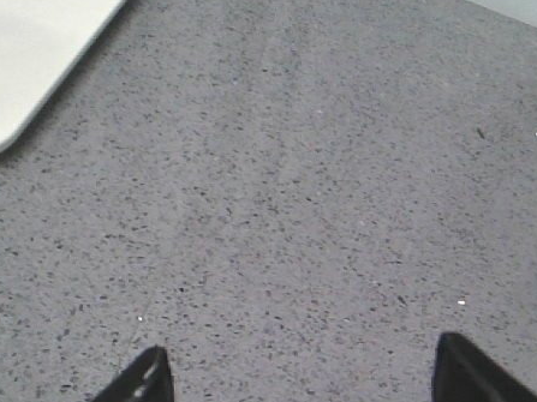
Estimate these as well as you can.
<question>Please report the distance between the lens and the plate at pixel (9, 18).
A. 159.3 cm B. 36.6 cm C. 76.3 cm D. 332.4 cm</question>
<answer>B</answer>
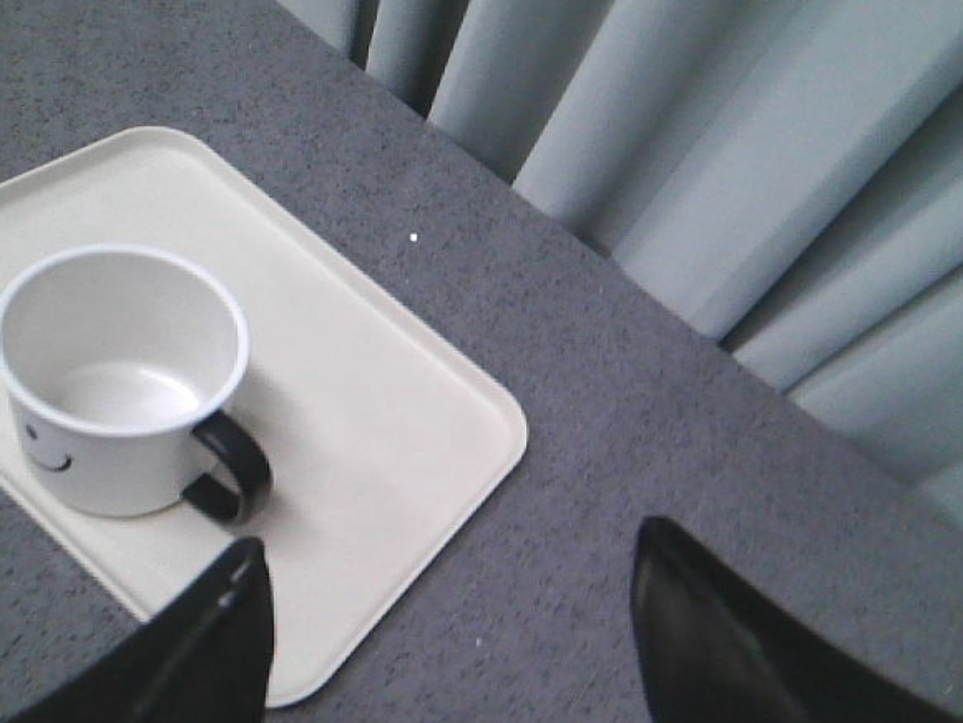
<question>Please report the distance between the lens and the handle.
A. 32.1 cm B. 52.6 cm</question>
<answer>A</answer>
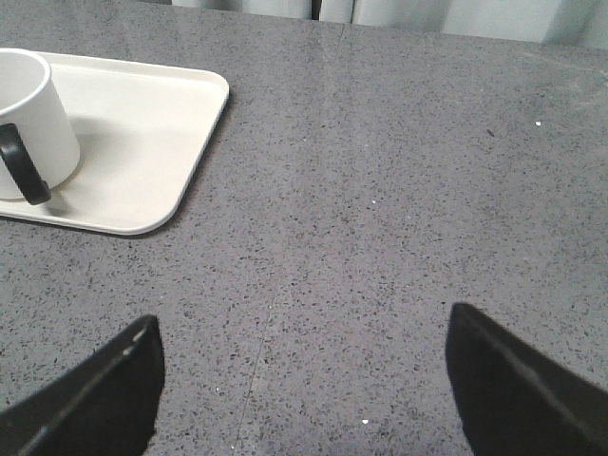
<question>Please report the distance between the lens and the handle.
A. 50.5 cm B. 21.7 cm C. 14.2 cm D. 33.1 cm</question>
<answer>D</answer>
